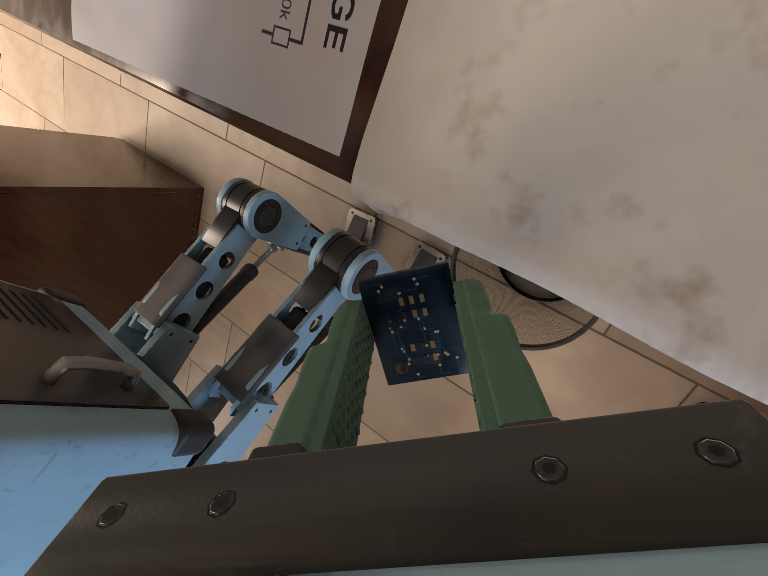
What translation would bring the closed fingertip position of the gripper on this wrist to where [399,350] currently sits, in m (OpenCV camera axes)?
(-0.005, 0.016, 0.006)

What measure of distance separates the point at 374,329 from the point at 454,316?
0.105ft

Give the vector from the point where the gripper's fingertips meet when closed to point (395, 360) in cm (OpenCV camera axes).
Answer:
(-0.6, 2.0, 0.8)

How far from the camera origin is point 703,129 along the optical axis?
15.4cm

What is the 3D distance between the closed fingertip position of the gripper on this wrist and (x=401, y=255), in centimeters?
93.9

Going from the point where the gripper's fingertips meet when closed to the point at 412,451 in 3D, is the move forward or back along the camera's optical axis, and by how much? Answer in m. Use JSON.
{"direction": "back", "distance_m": 0.090}

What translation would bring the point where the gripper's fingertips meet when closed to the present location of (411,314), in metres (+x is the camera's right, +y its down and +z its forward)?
(0.000, 0.001, -0.002)

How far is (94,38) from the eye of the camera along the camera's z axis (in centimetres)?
34.0

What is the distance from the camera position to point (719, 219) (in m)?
0.16

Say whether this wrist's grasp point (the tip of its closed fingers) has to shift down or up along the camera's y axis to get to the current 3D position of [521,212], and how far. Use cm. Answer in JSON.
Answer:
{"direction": "up", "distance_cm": 4.7}

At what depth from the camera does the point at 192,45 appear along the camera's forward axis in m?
0.28

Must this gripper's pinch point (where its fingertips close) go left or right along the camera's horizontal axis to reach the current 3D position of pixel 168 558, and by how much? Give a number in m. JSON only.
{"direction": "left", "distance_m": 0.042}

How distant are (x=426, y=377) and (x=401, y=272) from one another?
1.91 inches

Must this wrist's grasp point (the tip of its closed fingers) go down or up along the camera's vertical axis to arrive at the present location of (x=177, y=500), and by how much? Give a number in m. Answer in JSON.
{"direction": "down", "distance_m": 0.026}

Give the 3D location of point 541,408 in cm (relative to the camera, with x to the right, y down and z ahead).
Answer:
(3.2, 2.5, 8.0)

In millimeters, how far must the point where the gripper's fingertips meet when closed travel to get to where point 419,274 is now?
17

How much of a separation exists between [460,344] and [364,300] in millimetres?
42

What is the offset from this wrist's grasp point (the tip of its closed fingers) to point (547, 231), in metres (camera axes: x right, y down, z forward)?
(0.069, -0.037, 0.038)

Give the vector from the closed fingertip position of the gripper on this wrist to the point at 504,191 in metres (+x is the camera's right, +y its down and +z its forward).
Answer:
(0.050, -0.058, 0.044)

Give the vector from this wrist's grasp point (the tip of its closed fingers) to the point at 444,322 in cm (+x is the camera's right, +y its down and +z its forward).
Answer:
(1.3, 0.4, -0.1)
